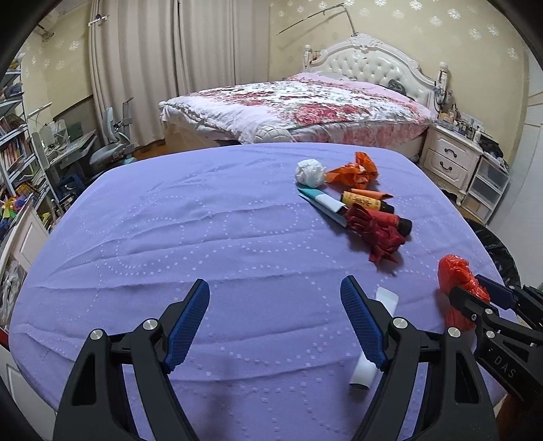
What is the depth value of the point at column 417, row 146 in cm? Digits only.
130.3
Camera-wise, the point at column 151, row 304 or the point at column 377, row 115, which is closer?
point at column 151, row 304
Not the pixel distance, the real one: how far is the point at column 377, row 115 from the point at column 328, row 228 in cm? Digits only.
88.7
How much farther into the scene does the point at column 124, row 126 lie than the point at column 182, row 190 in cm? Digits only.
119.2
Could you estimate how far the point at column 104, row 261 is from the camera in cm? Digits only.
19.2
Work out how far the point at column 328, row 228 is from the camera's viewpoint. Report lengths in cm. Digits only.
22.8
